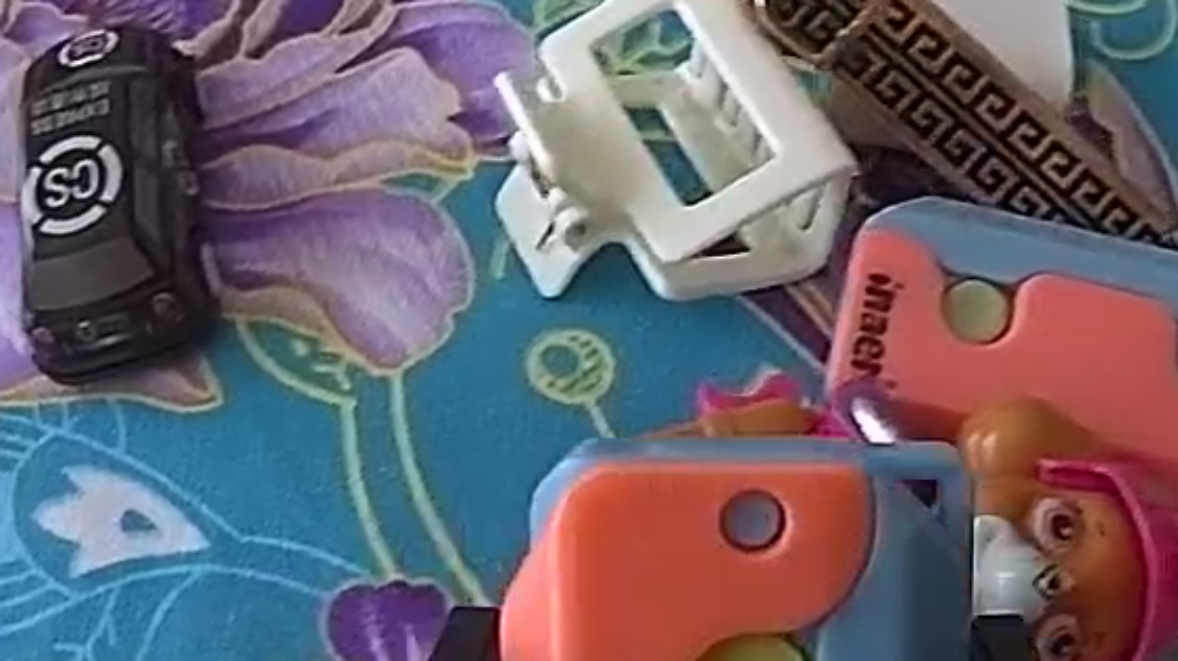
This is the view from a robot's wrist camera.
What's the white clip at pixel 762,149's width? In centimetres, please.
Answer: 5.4
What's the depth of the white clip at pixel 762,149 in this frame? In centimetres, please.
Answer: 19.9
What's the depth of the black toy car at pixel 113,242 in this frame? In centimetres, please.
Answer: 18.2
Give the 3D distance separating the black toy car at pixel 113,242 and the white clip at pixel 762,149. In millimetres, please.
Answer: 103
